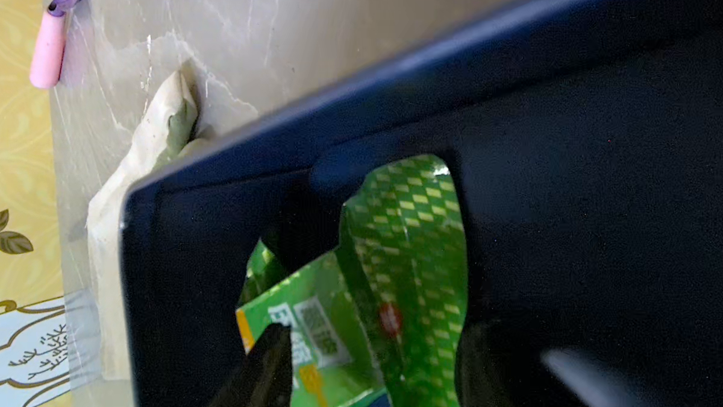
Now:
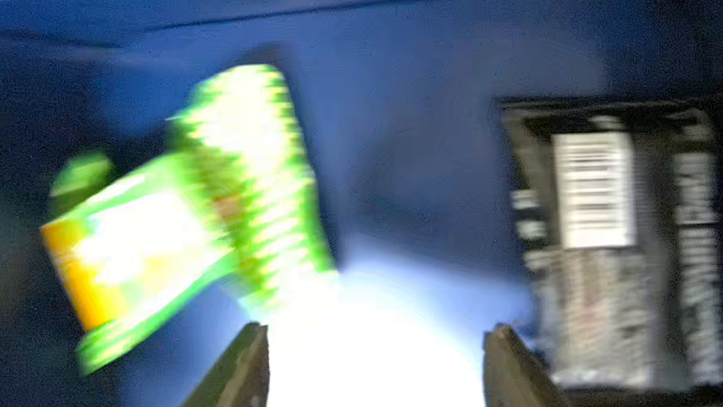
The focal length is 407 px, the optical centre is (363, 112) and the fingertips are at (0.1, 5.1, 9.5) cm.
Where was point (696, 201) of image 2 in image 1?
out of view
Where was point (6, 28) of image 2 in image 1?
[221, 175]
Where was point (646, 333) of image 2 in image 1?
out of view
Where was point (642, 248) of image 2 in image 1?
out of view
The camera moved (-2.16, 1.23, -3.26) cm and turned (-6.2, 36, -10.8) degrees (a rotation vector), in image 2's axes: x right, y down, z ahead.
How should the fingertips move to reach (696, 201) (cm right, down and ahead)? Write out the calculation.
Same point in image 1: out of view, so can't triangulate
Depth ≈ 10.3 cm
Right of the camera ≈ 8.4 cm
Down from the camera ≈ 2.1 cm
From the fingertips = (right, down, depth) − fingertips = (8.4, 2.1, 10.3) − (0.1, 5.1, 9.5) = (8.3, -3.0, 0.8) cm
Between the fingers? no
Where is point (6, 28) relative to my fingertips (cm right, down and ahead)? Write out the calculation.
Same point in image 1: (221, 175)
Lens distortion: small
With the camera's turn undone = (221, 175) rotated by (6.2, -36, 10.8) degrees = (-231, 74)
Parallax in x = -231 − 6 = -237 px
Pixels from centre = -231 − 363 = -594 px
Depth = (focal length × move right − pixels from centre × move ahead) ÷ parallax = (407 × (-2.16) − (-594) × (-3.26)) ÷ (-237) = (-879.12 − 1936.44) ÷ (-237) = -2815.56 ÷ (-237) = 11.9 cm
Right of the camera ≈ -10.5 cm
Down from the camera ≈ -2.3 cm
From the fingertips = (right, down, depth) − fingertips = (-10.5, -2.3, 11.9) − (0.1, 5.1, 9.5) = (-10.6, -7.4, 2.4) cm
Between the fingers? no
